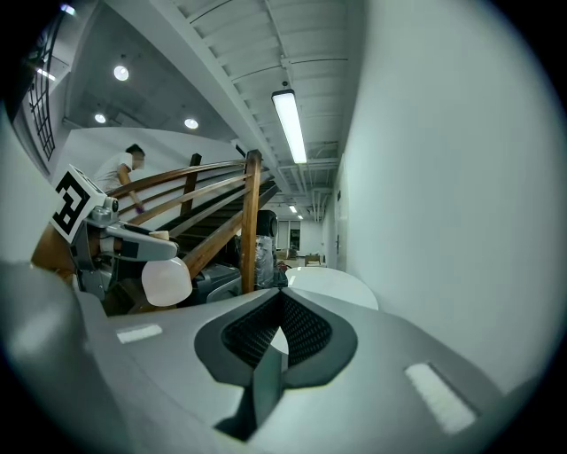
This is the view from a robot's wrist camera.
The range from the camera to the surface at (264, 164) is 2.16 m.
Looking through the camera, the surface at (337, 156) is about 2.01 m away.
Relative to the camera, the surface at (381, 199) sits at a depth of 0.64 m.
